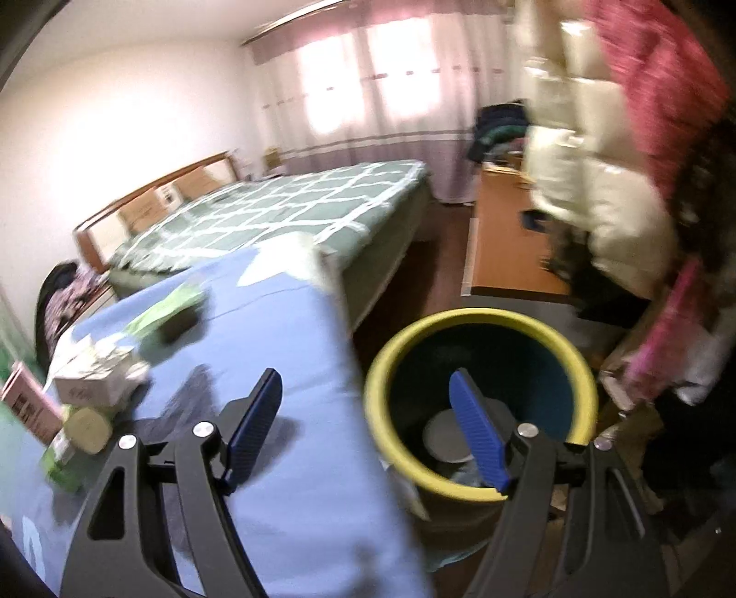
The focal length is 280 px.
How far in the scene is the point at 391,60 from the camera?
6.653 feet

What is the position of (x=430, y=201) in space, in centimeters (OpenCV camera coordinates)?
(49.8, -77.1, 203.0)

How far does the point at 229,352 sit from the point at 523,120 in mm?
2375

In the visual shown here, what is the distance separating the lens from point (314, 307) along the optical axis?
1.015ft

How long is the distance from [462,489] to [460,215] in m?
2.703

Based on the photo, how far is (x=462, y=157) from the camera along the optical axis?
2341 millimetres

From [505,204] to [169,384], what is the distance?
116.9 cm

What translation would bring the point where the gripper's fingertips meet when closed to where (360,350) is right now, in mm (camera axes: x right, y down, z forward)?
(-25, 202, 1272)

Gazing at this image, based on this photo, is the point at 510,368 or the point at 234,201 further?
the point at 234,201

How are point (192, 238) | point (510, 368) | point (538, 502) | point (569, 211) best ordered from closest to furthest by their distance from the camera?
point (538, 502), point (569, 211), point (510, 368), point (192, 238)

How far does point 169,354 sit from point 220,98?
344.1 centimetres

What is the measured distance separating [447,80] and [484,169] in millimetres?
1332

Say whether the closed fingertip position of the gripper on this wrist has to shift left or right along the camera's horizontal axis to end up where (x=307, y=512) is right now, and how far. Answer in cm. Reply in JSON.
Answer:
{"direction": "left", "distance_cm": 3.7}

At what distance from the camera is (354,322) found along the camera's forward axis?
104.6cm

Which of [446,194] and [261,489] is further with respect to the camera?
[446,194]

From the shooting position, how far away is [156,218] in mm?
1813

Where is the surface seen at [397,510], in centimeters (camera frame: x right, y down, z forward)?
(2.0, 12.7, 13.8)

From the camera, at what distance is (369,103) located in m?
2.390

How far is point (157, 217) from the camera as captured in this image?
1824 millimetres

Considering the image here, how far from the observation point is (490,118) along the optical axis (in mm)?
1853

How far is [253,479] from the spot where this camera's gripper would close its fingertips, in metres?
0.119

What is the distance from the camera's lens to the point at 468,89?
1.952 m

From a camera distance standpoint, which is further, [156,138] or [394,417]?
[156,138]

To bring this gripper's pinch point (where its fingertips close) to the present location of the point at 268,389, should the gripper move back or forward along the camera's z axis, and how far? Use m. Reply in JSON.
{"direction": "back", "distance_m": 0.030}

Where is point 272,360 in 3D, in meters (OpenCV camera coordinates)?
(-0.087, 0.054, 0.251)

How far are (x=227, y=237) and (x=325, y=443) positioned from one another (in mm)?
1299

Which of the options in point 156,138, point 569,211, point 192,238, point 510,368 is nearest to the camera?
point 569,211
